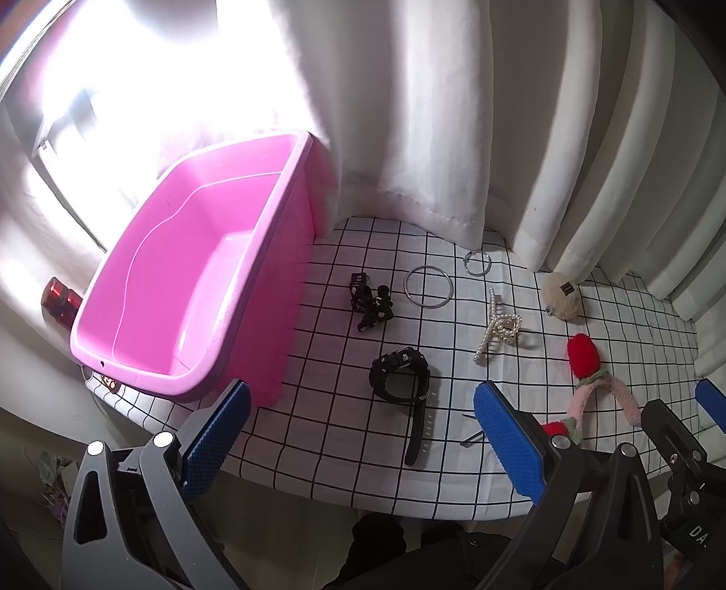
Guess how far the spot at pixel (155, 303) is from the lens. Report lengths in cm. 33
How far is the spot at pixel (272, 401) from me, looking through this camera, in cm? 31
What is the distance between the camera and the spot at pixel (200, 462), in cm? 6
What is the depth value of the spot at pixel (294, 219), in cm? 33
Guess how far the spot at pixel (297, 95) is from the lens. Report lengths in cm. 26
